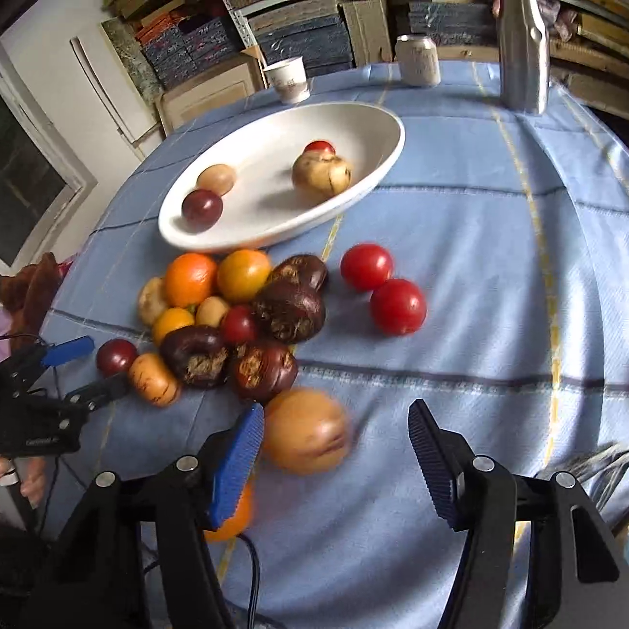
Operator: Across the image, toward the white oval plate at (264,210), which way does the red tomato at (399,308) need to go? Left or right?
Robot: left
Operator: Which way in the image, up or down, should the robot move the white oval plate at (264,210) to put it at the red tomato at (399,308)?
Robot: down
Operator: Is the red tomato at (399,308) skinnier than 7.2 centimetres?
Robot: yes
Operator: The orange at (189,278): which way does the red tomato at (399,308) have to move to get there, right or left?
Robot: left
